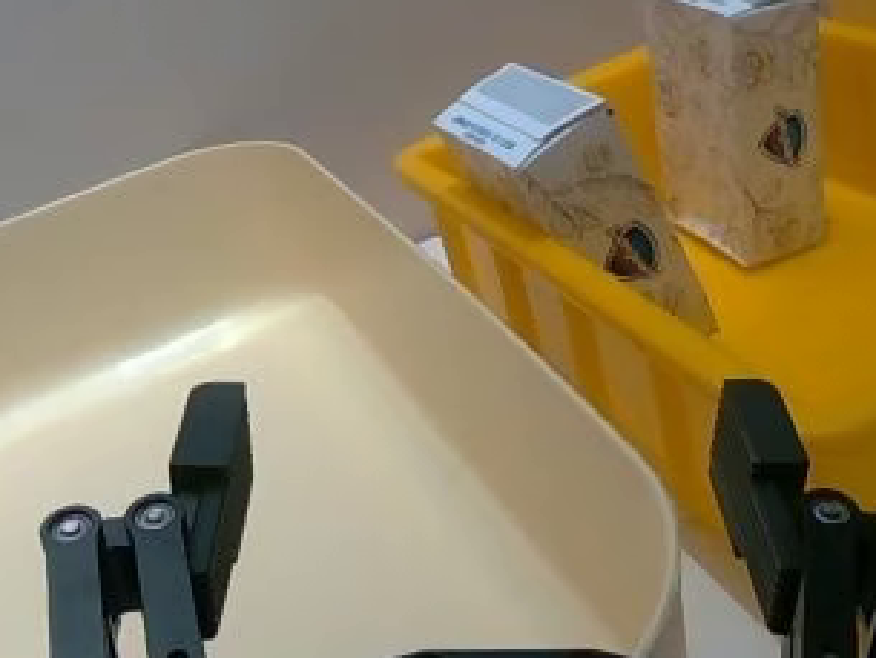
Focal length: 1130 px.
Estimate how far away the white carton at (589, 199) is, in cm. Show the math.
Actual size ≈ 3.5 cm
Opposite edges: (562, 243), (625, 144)
Size in pixels = sqrt((625 - 562)^2 + (243 - 144)^2) = 117 px
Distance = focal length * actual size / size in pixels = 1130 * 3.5 / 117 = 33.8 cm
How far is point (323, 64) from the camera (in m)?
0.492
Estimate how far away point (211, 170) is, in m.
0.473
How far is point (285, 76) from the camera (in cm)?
48.7
